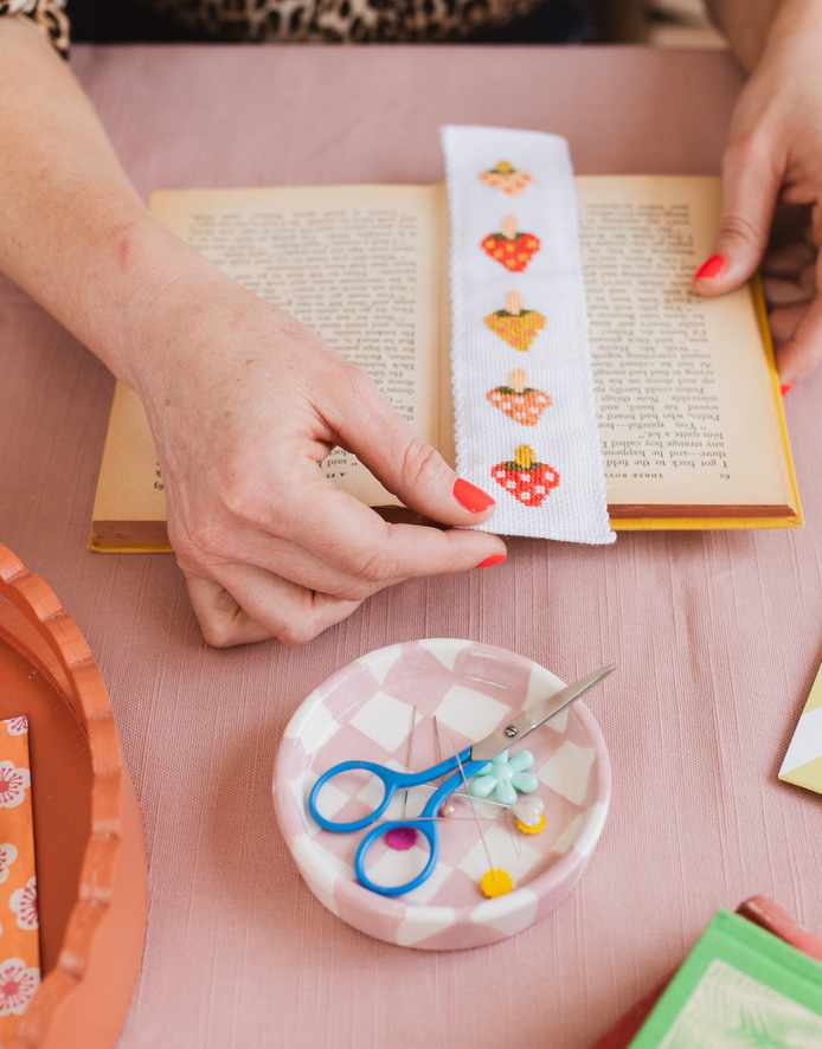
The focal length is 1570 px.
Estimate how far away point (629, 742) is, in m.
0.520
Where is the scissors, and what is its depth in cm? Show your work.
Position in the image: (445, 787)
Opposite edges: (334, 832), (614, 667)
Apparent span = √((614 - 334)² + (832 - 667)²) = 325 px
Physical span ≈ 10.3 cm
Depth = focal length · physical span / apparent span = 1570 · 10.3 / 325 = 49.8 cm
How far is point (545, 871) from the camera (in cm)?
47.7
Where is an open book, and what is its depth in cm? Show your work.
Position in the image: (399, 335)
Opposite edges: (121, 388), (772, 377)
Apparent span = √((772 - 121)² + (388 - 377)²) = 651 px
Physical span ≈ 25.9 cm
Depth = focal length · physical span / apparent span = 1570 · 25.9 / 651 = 62.5 cm
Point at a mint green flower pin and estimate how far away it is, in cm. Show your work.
Position in the image: (505, 778)
Opposite edges: (469, 791), (533, 763)
Apparent span = √((533 - 469)² + (791 - 763)²) = 70 px
Physical span ≈ 2.2 cm
Depth = focal length · physical span / apparent span = 1570 · 2.2 / 70 = 49.3 cm
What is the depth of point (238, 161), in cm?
72.5
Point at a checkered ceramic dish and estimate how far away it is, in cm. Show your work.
Position in the image: (463, 721)
Opposite edges: (290, 721), (586, 861)
Apparent span = √((586 - 290)² + (861 - 721)²) = 327 px
Physical span ≈ 10.4 cm
Depth = focal length · physical span / apparent span = 1570 · 10.4 / 327 = 49.9 cm
